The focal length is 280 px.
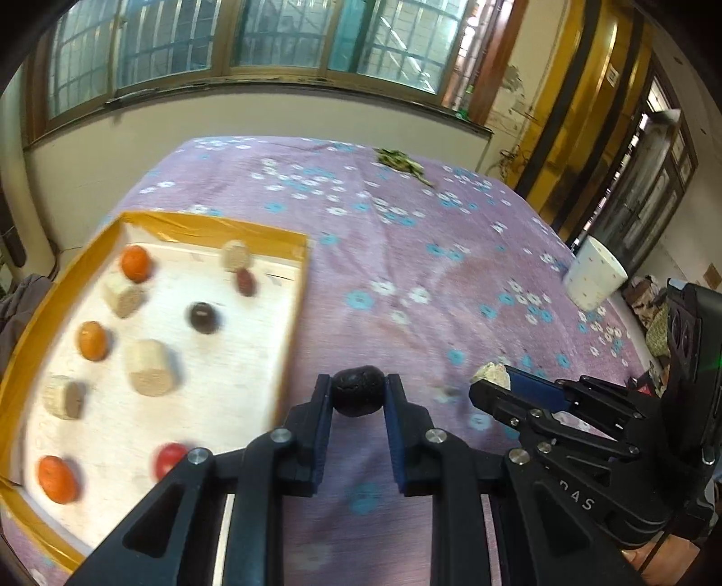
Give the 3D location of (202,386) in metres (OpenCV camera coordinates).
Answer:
(-0.111, 0.054, 0.173)

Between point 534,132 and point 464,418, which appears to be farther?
point 534,132

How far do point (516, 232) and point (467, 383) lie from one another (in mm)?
403

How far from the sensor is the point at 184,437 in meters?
0.14

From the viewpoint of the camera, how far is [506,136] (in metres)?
1.14

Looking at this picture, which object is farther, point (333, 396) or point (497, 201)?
point (497, 201)

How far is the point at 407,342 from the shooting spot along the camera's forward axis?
24.0cm

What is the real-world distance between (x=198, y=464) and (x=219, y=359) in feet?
0.47

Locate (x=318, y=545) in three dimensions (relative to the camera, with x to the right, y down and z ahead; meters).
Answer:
(-0.023, 0.143, 0.123)

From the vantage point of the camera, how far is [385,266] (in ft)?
0.97

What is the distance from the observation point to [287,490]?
66mm

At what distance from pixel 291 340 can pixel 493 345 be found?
0.649ft

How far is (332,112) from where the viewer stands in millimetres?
990

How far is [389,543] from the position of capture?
5.12 inches

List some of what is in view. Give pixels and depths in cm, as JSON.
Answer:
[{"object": "white dotted cup", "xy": [593, 279], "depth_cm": 32.1}, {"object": "yellow tray", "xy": [295, 311], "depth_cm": 22.7}, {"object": "dark round fruit", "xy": [358, 390], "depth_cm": 11.2}]

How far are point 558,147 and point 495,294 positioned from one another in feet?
4.47

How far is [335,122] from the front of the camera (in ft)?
3.39

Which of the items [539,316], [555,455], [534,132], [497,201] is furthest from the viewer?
[534,132]
